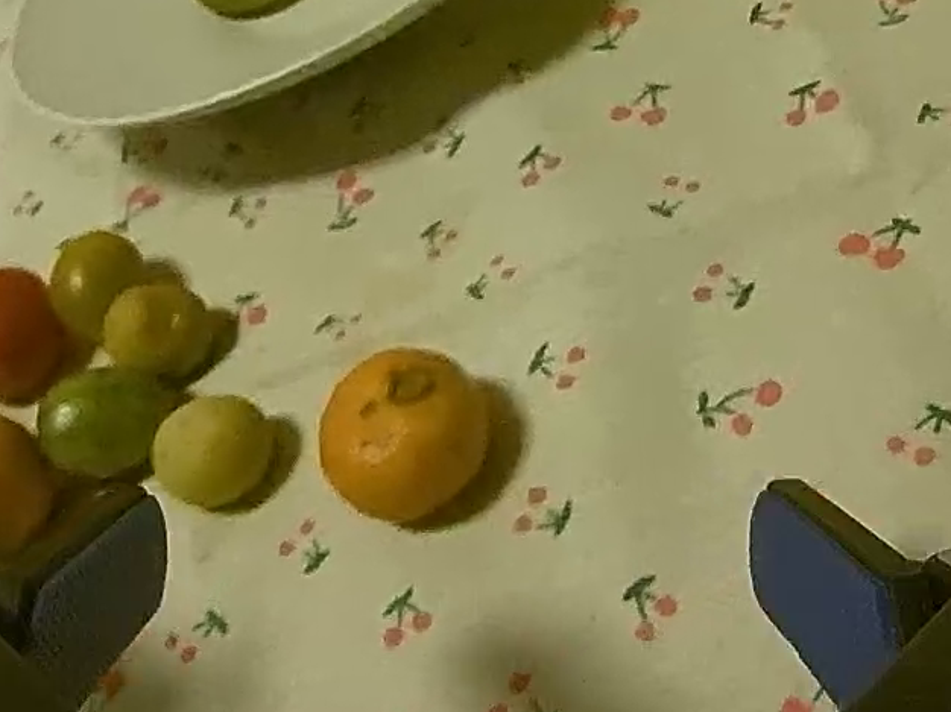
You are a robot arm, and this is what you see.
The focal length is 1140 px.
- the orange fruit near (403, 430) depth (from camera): 21.6 cm
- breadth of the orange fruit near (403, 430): 3.5 cm
